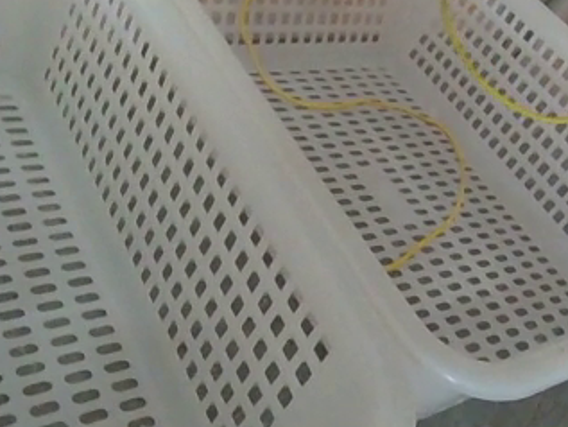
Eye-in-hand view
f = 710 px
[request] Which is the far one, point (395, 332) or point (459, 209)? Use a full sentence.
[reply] From the camera's viewpoint, the farther of point (395, 332) and point (459, 209) is point (459, 209).
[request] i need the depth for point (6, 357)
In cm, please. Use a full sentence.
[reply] Point (6, 357) has a depth from the camera of 30 centimeters.
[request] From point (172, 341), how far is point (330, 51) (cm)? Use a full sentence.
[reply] The segment joining point (172, 341) and point (330, 51) has a length of 29 centimeters.
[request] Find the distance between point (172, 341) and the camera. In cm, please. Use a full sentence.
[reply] Along the camera's viewing axis, point (172, 341) is 31 centimeters out.
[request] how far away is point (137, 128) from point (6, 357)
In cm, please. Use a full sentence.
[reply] The straight-line distance between point (6, 357) and point (137, 128) is 11 centimeters.
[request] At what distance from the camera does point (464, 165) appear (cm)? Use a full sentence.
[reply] Point (464, 165) lies at roughly 48 centimeters from the camera.
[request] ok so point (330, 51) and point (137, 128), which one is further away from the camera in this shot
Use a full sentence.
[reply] In terms of distance to the camera, between point (330, 51) and point (137, 128) the larger belongs to point (330, 51).
